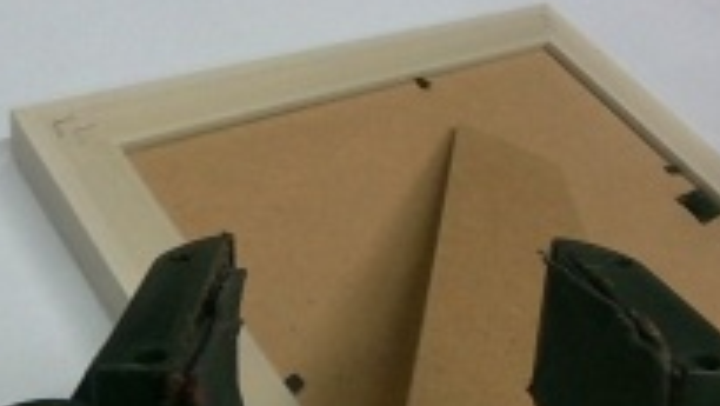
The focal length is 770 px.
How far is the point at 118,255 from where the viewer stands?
19.7cm

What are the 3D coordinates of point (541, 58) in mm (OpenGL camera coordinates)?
(78, 62, -344)

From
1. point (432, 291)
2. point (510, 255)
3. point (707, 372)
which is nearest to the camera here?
point (707, 372)

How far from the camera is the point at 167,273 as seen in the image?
9.5 cm

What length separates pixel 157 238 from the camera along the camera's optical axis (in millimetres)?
206

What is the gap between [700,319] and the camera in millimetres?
84

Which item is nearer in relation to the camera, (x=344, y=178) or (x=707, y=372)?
(x=707, y=372)

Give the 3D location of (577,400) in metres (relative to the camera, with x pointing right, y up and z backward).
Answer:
(0.026, -0.024, -0.093)

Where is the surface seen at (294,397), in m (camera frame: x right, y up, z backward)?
(-0.017, -0.049, -0.190)

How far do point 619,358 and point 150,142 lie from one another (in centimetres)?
17.8

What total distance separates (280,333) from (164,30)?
153mm

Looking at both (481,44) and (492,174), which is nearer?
(492,174)

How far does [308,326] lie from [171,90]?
94 millimetres

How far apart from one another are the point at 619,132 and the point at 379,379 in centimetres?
17.3

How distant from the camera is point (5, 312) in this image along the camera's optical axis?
0.20 m

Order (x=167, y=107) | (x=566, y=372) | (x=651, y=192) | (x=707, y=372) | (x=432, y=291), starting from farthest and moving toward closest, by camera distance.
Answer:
(x=651, y=192)
(x=167, y=107)
(x=432, y=291)
(x=566, y=372)
(x=707, y=372)

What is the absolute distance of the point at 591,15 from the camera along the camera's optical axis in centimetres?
42.4

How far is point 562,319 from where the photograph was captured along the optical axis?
0.322ft

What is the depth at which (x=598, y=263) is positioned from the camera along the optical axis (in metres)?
0.10

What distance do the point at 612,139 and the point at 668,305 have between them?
24.2 cm

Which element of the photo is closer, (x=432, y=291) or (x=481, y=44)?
(x=432, y=291)

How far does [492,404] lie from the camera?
0.510 feet

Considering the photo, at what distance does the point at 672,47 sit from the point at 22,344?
0.37 meters
